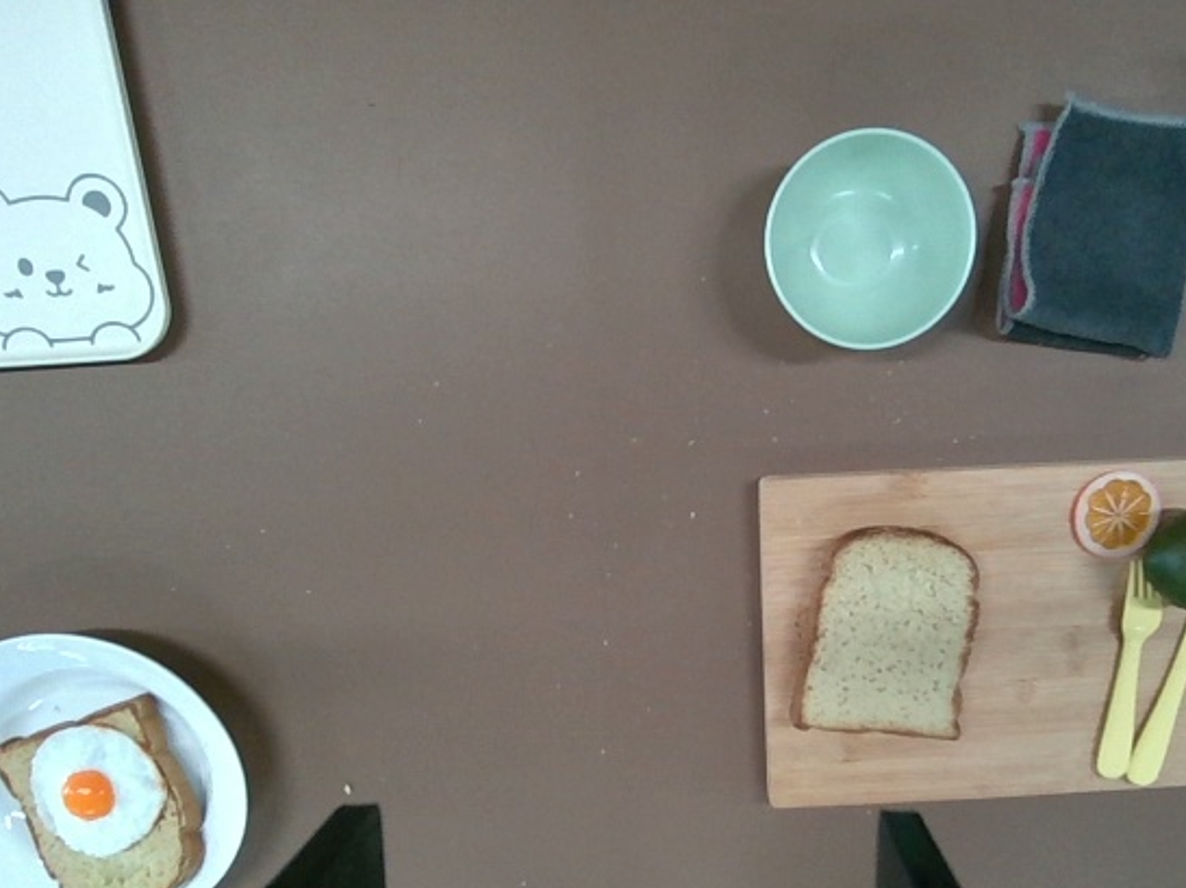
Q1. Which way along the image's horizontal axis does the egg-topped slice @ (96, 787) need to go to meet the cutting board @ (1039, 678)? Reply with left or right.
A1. Right

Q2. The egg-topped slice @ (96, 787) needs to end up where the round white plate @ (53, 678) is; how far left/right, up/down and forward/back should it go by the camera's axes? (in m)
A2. Left: 0.03 metres / up: 0.07 metres / forward: 0.00 metres

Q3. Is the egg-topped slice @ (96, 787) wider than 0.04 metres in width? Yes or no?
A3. Yes

